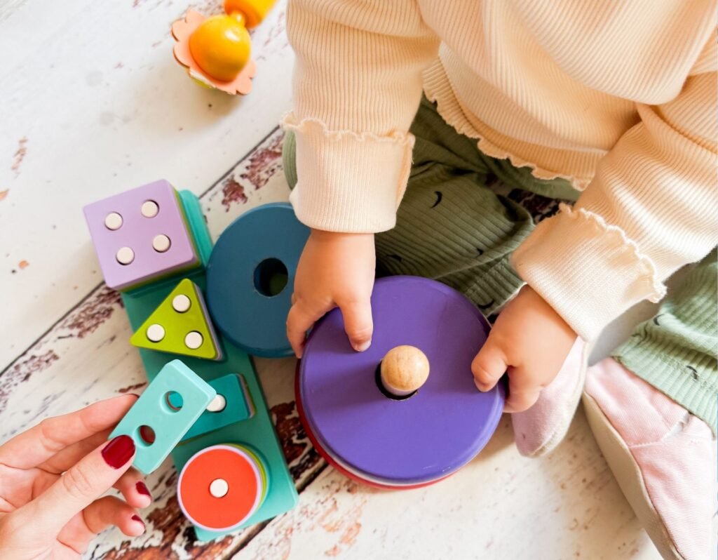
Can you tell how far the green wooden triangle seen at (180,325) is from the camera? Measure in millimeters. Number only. 619
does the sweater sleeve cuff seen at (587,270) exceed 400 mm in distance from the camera Yes
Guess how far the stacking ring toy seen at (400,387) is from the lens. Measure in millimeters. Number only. 526
